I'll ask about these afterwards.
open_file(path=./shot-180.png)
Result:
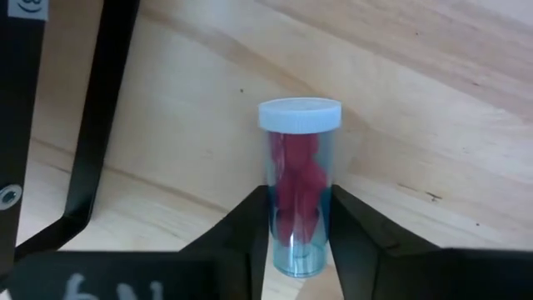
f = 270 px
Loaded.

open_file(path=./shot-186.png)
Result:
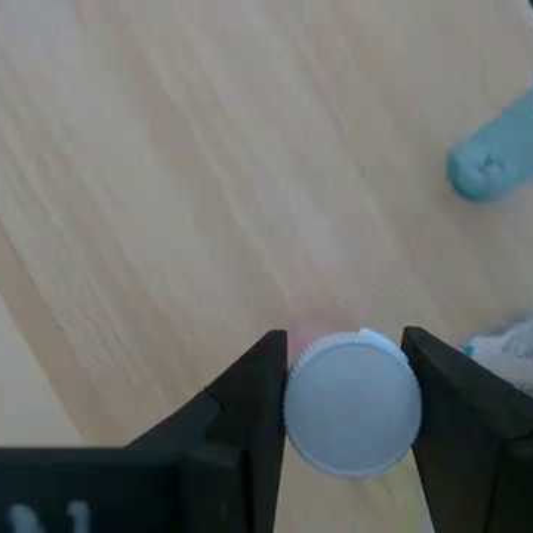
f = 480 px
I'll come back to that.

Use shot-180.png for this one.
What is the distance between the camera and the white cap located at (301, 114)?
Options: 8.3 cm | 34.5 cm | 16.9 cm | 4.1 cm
8.3 cm
